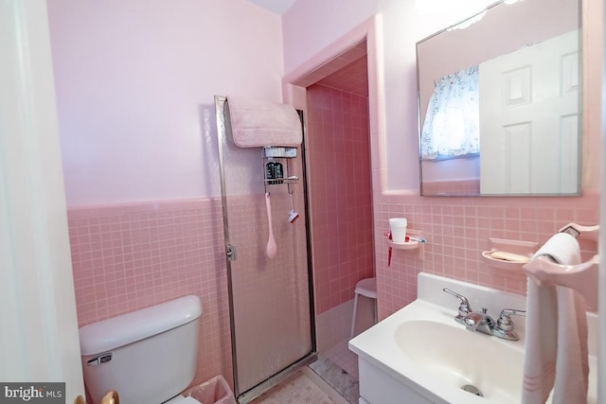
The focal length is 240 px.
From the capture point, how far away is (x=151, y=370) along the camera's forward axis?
1.03m

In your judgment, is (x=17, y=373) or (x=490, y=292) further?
(x=490, y=292)

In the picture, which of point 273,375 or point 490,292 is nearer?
point 490,292

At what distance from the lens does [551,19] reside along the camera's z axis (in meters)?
0.68

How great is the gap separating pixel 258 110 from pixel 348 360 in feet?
5.90

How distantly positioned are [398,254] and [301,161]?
88 cm

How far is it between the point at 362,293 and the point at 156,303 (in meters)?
1.46

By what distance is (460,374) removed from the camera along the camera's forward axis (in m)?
0.81

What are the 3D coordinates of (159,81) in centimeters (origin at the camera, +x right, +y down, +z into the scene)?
(-72, -60, 123)

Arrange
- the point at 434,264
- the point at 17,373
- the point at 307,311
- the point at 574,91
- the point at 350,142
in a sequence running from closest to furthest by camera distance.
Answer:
1. the point at 17,373
2. the point at 574,91
3. the point at 434,264
4. the point at 307,311
5. the point at 350,142

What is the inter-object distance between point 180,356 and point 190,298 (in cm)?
25

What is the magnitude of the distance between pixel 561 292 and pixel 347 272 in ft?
5.84

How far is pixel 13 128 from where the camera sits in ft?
1.13

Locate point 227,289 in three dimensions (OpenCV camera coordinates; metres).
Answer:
(-0.43, 0.50, 1.41)

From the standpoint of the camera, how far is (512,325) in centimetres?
76

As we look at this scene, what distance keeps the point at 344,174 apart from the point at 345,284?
945mm

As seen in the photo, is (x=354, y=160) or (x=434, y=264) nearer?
(x=434, y=264)

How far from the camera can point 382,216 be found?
1141 mm

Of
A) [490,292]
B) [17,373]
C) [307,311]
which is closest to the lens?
[17,373]

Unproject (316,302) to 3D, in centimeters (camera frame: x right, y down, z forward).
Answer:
(11, 77, 188)

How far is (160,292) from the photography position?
124 cm

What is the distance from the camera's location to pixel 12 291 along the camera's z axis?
0.34 metres

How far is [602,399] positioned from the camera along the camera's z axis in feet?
0.87
